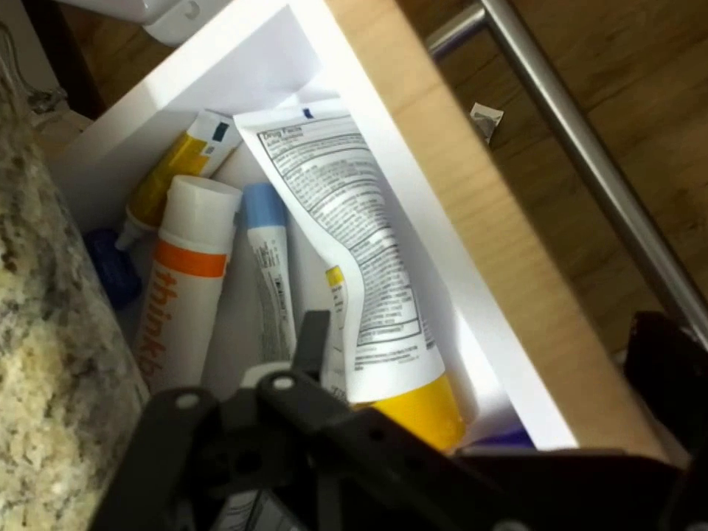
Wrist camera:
1. Compute the depth of point 212,78 in camera coordinates.
Point 212,78 sits about 8.9 inches away.
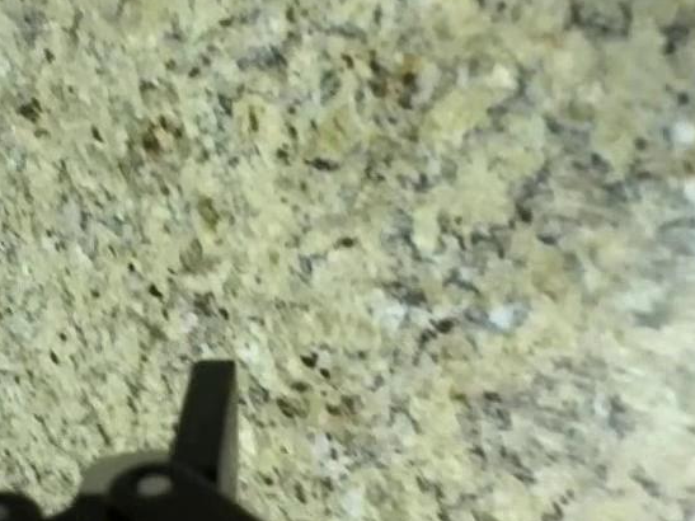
2. Compute the depth of point 588,364 in camera coordinates.
Point 588,364 sits about 8.8 inches away.
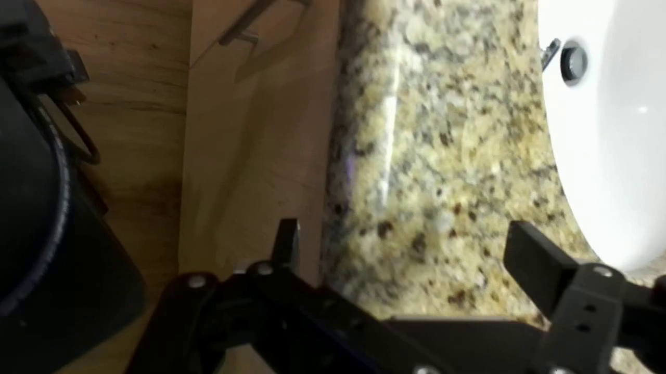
3. Compute the depth of point 428,24 in camera coordinates.
Point 428,24 sits about 6.9 inches away.
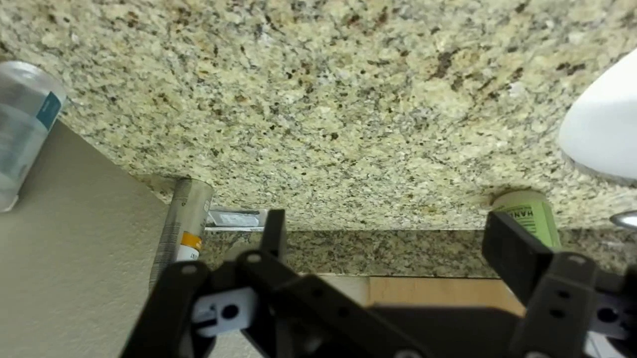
4. Compute the depth of point 93,79 in camera coordinates.
Point 93,79 sits about 13.8 inches away.
